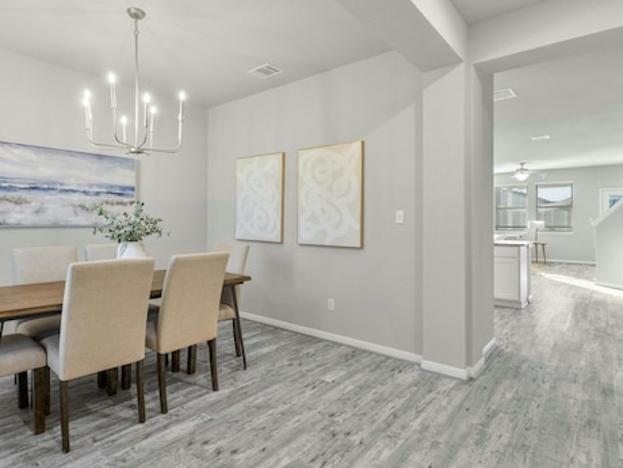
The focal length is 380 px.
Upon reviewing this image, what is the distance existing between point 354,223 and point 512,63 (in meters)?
1.73

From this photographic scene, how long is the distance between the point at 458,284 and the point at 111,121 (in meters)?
3.69

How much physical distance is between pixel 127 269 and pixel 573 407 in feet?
9.38

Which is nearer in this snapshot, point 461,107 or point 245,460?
point 245,460

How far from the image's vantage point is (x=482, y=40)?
9.60 ft

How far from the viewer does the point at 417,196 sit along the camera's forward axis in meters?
3.31

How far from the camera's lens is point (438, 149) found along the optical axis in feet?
9.98

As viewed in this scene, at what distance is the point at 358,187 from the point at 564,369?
2.21 m

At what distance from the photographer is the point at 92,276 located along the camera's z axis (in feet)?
6.08

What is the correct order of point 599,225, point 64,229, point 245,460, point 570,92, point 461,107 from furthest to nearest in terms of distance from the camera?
point 599,225
point 570,92
point 64,229
point 461,107
point 245,460

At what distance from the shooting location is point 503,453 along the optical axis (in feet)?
6.80

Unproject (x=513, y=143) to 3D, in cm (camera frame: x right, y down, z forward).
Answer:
(364, -166, 729)

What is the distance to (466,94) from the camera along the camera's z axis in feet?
9.64

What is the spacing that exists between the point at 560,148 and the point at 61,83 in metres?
8.48

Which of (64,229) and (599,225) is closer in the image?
(64,229)

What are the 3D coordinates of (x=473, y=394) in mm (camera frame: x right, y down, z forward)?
(1099, 1099, 2759)

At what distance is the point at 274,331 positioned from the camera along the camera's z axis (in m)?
4.12

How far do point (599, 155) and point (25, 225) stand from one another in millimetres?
10528

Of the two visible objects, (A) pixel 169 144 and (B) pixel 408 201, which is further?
(A) pixel 169 144

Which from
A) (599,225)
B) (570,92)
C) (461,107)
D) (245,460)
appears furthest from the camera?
(599,225)

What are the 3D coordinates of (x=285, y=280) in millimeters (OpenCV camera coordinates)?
(-309, 504, 4218)

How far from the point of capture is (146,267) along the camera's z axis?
206 cm

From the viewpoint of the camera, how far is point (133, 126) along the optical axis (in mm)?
4011
